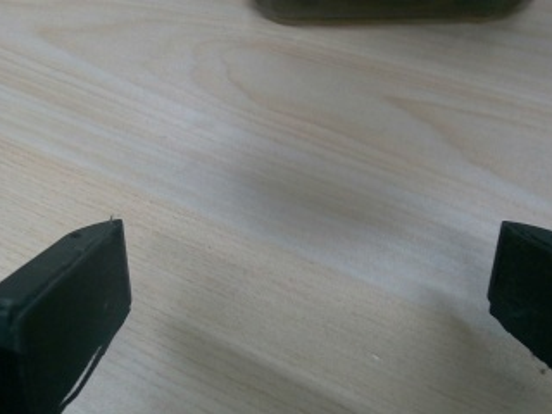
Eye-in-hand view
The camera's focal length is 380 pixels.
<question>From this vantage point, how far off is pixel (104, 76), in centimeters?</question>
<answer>15.5</answer>
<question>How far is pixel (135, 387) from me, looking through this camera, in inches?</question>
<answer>4.1</answer>
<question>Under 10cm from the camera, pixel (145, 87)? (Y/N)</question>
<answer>N</answer>
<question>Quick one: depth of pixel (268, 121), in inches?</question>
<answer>5.5</answer>
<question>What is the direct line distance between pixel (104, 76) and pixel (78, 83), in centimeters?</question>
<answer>1.1</answer>
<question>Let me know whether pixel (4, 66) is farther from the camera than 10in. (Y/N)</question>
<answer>N</answer>
